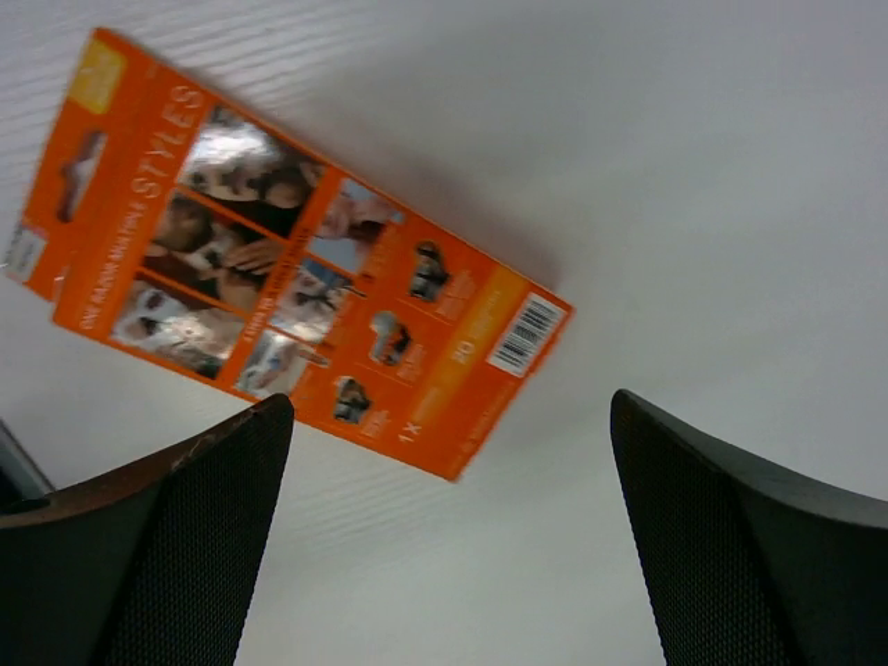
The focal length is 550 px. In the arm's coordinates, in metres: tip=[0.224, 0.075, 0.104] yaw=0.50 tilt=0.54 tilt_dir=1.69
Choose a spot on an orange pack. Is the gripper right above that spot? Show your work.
Orange pack: at (308, 326)
Where the gripper would land: (407, 316)
Gap right in the picture ≈ -0.038 m
Gap up in the picture ≈ -0.001 m
Picture right, in the arm's axes = (cos(yaw), sin(yaw)) = (cos(0.50), sin(0.50)) = (0.878, 0.479)
Picture up, in the arm's axes = (-sin(yaw), cos(yaw)) = (-0.479, 0.878)
Move = gap right × picture right + gap up × picture up = -0.038 × (0.878, 0.479) + (-0.001) × (-0.479, 0.878) = (-0.033, -0.019) m
Goal = tip + move = (0.224, 0.075) + (-0.033, -0.019) = (0.191, 0.056) m
Length of the move = √((-0.033)² + (-0.019)²) = 0.038 m
Lined up (within 0.02 m)? 0.038 ≥ 0.02, so no
